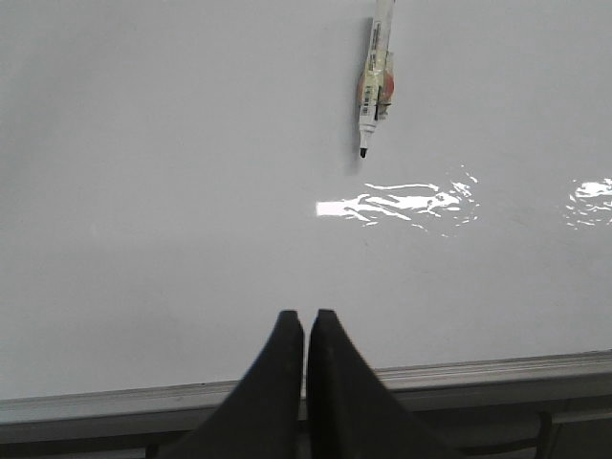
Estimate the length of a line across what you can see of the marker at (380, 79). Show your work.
True span: about 2.7 cm
Opposite edges: (360, 79), (393, 79)
Span in the image = 393 - 360 = 33 px
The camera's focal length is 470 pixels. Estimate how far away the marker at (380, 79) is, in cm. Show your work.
Depth = focal length * true span / span in the image = 470 * 2.7 / 33 = 38.5 cm
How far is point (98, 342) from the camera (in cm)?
38.4
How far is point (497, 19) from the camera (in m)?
0.405
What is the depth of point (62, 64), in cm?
39.2
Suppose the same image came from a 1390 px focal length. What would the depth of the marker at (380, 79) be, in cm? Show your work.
Depth = focal length * true span / span in the image = 1390 * 2.7 / 33 = 113.7 cm
